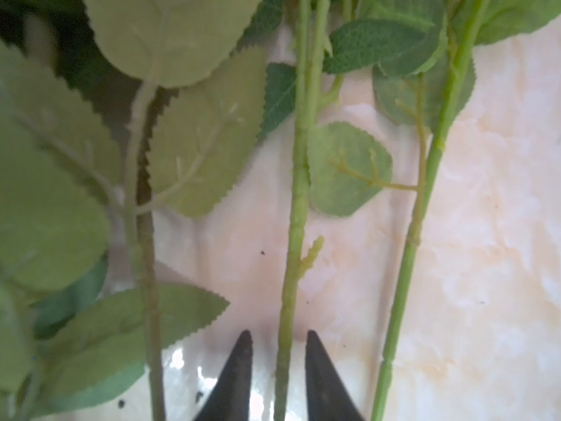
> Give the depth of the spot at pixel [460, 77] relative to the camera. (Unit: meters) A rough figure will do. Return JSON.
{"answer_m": 0.09}
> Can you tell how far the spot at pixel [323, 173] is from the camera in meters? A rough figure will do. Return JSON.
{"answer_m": 0.09}
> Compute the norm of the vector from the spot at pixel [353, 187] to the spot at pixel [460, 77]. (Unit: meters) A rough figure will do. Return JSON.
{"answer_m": 0.06}
